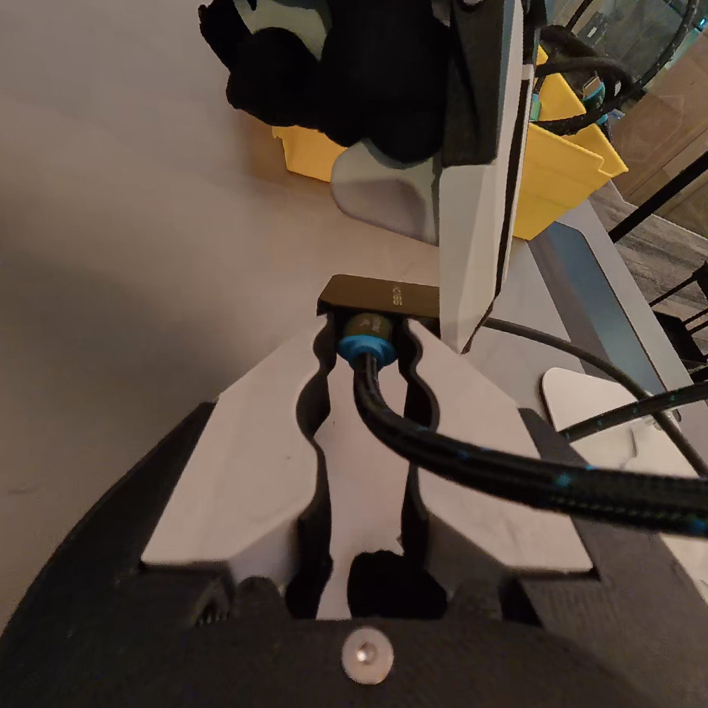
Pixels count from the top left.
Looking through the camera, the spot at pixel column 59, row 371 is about 18.6 cm away.
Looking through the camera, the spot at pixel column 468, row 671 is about 4.7 cm away.
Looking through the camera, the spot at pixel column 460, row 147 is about 11.6 cm away.
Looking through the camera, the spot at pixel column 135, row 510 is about 7.1 cm away.
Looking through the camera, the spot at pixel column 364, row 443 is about 23.2 cm away.
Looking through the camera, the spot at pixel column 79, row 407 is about 18.2 cm away.
